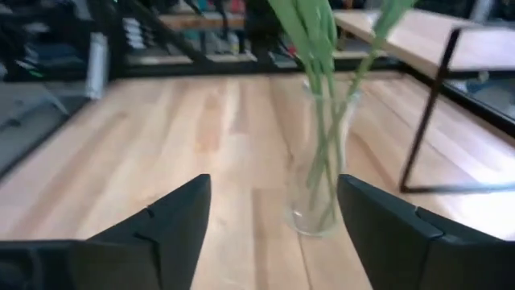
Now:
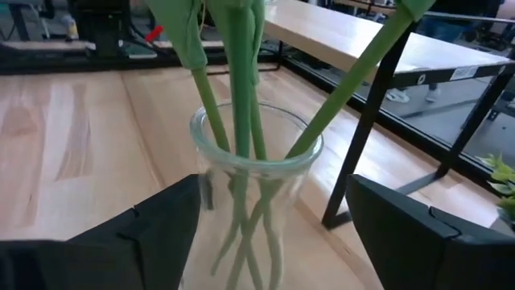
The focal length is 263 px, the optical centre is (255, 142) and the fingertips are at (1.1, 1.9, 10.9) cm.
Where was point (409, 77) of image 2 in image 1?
[466, 72]
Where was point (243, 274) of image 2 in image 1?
[322, 183]
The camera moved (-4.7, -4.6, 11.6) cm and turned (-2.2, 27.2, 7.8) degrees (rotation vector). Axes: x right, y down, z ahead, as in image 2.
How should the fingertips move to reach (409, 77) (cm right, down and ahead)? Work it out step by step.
Same point in image 1: (466, 72)
Lens distortion: small
Corrected for the turn = (466, 72) rotated by (2.2, -27.2, -7.8) degrees = (301, 61)
Disparity in x = 301 - 409 = -108 px
Pixels from centre = 301 - 255 = 46 px
Depth = (focal length · move right - pixels from centre · move ahead) / disparity = (263 · (-4.7) - 46 · 11.6) / (-108) = (-1236.1 - 533.6) / (-108) = -1769.7 / (-108) = 16.4 cm
Right of the camera = (x - centre x) · depth / focal length = (409 - 255) · 16.4 / 263 = 9.6 cm
Down from the camera = (y - centre y) · depth / focal length = (77 - 142) · 16.4 / 263 = -4.1 cm
Offset = (right, down, depth) - fingertips = (9.6, -4.1, 16.4) - (1.1, 1.9, 10.9) = (8.5, -6.0, 5.5) cm
Between the fingers? no
